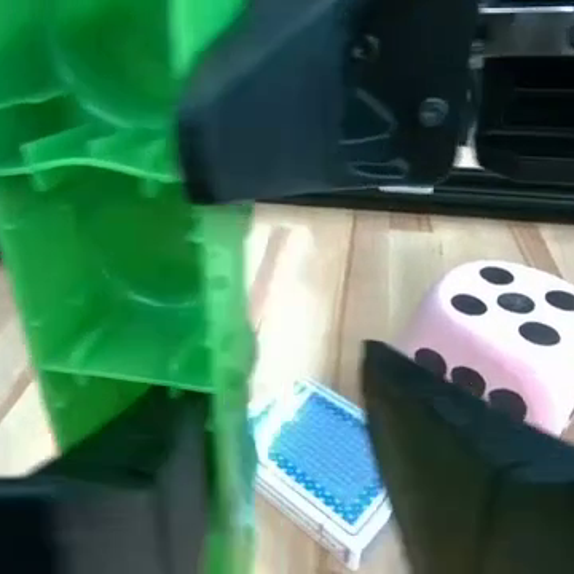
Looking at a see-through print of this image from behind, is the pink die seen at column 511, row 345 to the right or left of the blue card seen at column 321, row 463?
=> Left
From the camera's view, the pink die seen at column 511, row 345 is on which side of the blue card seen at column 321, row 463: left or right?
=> Right
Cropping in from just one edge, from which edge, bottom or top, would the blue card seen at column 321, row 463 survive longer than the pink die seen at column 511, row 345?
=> Top
